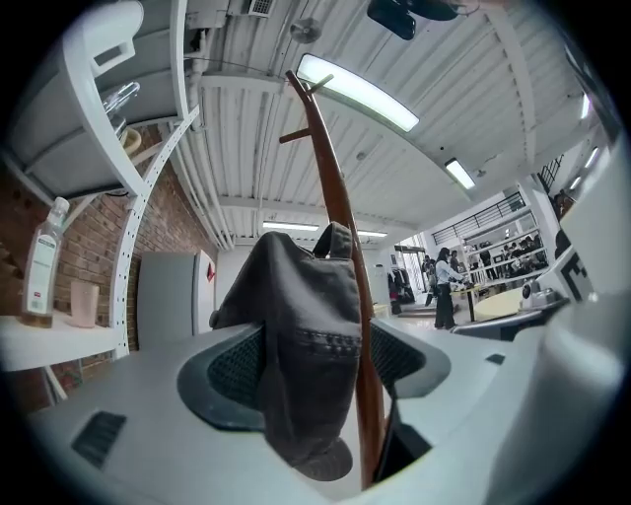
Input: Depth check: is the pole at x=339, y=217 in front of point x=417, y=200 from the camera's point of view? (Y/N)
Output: Y
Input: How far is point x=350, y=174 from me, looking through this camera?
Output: Around 2.25 m
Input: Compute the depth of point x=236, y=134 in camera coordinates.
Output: Around 1.39 m
